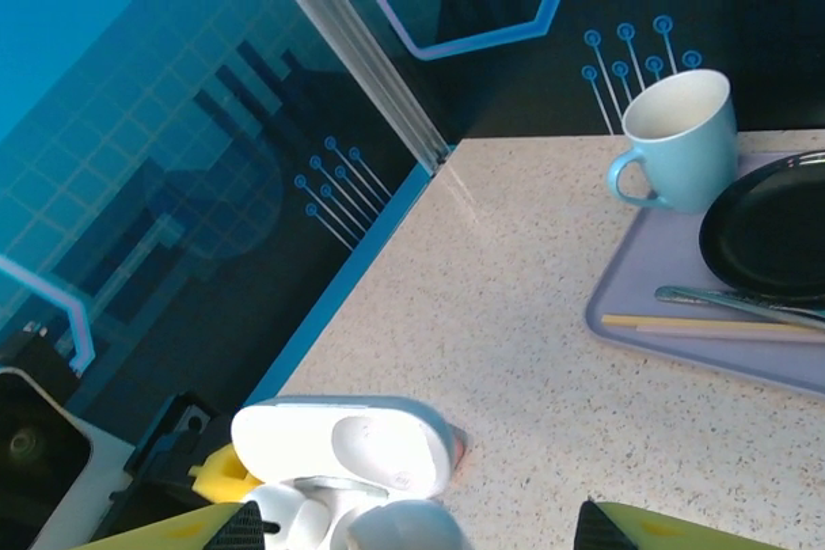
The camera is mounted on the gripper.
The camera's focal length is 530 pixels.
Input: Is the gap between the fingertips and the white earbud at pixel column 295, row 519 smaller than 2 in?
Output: yep
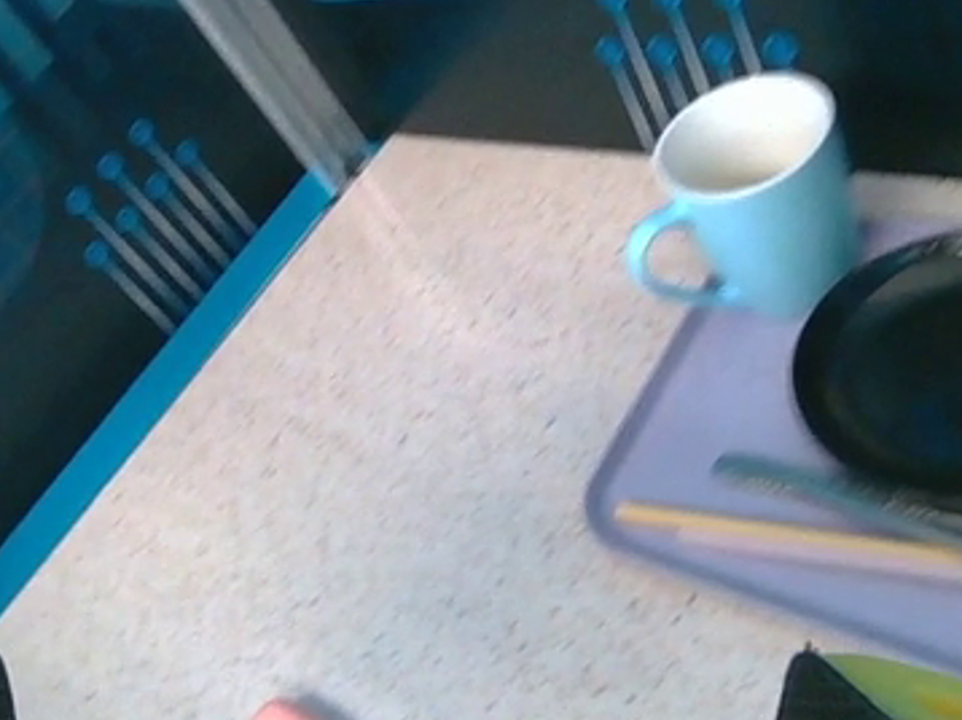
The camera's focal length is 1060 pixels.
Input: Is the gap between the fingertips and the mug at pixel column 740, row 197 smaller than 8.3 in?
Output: nope
